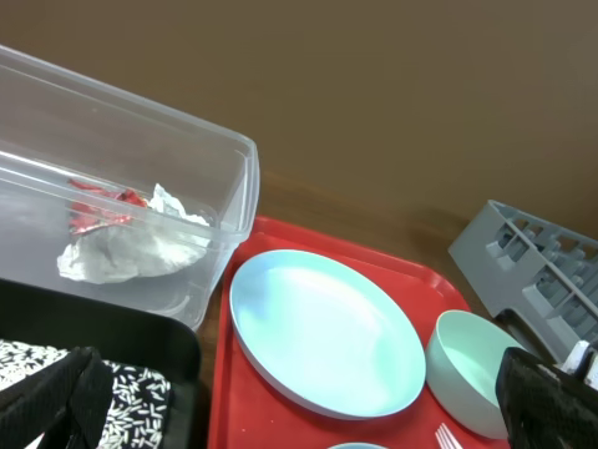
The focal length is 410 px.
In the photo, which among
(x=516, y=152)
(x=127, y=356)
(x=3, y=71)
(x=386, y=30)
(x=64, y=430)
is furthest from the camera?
(x=516, y=152)

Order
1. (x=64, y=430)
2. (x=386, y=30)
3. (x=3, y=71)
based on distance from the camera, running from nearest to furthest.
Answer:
(x=64, y=430) < (x=3, y=71) < (x=386, y=30)

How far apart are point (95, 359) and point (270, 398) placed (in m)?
0.220

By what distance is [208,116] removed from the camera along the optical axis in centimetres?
57.5

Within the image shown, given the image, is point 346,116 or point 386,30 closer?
point 386,30

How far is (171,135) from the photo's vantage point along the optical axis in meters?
0.393

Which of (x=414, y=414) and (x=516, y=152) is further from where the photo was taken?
(x=516, y=152)

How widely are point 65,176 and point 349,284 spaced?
307 mm

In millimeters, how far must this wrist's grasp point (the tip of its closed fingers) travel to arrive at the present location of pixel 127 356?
210

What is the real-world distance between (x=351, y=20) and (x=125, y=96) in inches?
12.29

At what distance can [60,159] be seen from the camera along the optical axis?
40.0 centimetres

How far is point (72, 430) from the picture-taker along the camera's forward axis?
8.3cm

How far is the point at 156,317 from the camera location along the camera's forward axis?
10.08 inches

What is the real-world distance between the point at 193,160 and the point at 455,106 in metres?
0.404

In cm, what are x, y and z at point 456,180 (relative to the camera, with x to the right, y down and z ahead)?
(26.2, -7.3, 66.6)

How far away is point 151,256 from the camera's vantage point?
31.2 cm

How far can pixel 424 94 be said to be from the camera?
1.919 ft

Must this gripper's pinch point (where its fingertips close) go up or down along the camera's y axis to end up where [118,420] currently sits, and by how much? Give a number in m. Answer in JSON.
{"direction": "down", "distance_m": 0.080}

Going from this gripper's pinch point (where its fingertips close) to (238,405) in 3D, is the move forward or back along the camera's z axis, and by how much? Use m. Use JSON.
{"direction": "forward", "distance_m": 0.177}

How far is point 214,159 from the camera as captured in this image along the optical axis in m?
0.407

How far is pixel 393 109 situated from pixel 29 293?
507 millimetres

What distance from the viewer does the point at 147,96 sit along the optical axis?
1.818 ft

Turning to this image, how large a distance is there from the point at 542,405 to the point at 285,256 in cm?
34.4

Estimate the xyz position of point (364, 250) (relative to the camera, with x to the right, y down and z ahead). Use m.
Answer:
(0.081, 0.032, 0.501)

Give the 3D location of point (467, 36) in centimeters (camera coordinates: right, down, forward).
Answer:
(23.2, -25.7, 54.8)

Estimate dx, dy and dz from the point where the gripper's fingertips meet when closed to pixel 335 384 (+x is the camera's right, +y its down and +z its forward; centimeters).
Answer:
(2.9, 9.2, 22.2)

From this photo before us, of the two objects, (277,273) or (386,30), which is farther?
(386,30)
